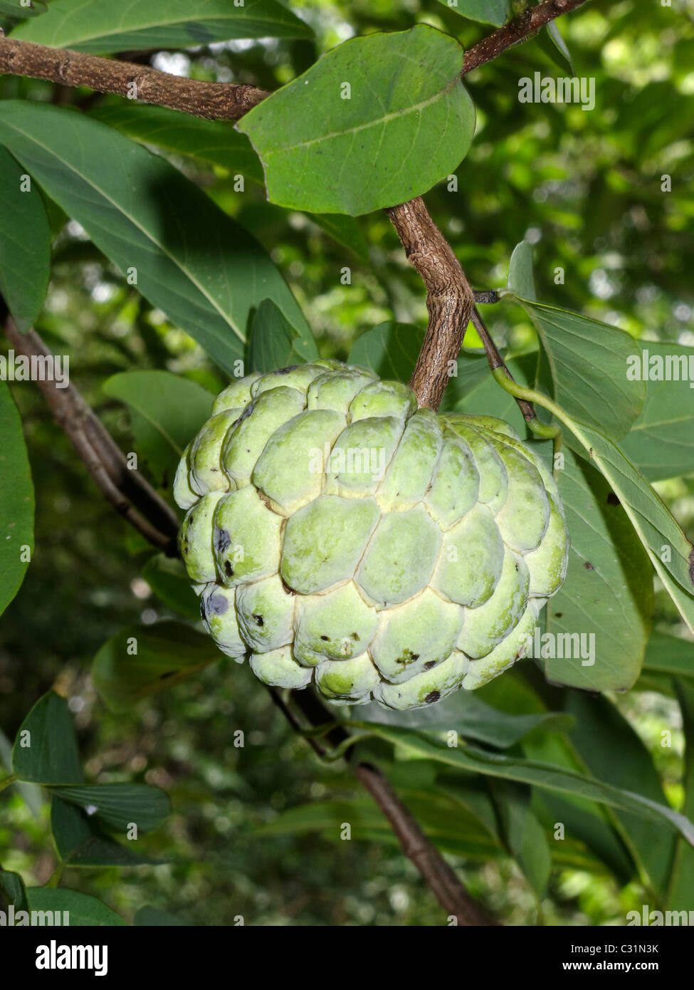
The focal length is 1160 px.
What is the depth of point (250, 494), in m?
0.243
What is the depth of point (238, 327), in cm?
36.3
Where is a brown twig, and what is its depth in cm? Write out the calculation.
Pixel: (438, 299)
Opposite edges: (421, 198), (437, 408)
Size in the image = sqrt((437 - 421)^2 + (408 - 198)^2) = 211 px
Actual size ≈ 4.4 cm
Distance from the camera = focal length * actual size / size in the image = 1160 * 4.4 / 211 = 24.2 cm
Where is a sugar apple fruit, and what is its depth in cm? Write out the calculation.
Pixel: (364, 535)
Opposite edges: (177, 470), (546, 598)
Size in the image = sqrt((546 - 177)^2 + (598 - 470)^2) = 391 px
Actual size ≈ 8.1 cm
Distance from the camera = focal length * actual size / size in the image = 1160 * 8.1 / 391 = 24.0 cm
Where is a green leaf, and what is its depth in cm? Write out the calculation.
Pixel: (598, 589)
Opposite edges: (590, 464), (600, 690)
Size in the image = sqrt((600 - 590)^2 + (690 - 464)^2) = 226 px
Actual size ≈ 5.8 cm
Distance from the camera = focal length * actual size / size in the image = 1160 * 5.8 / 226 = 29.8 cm
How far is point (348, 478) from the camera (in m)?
0.233
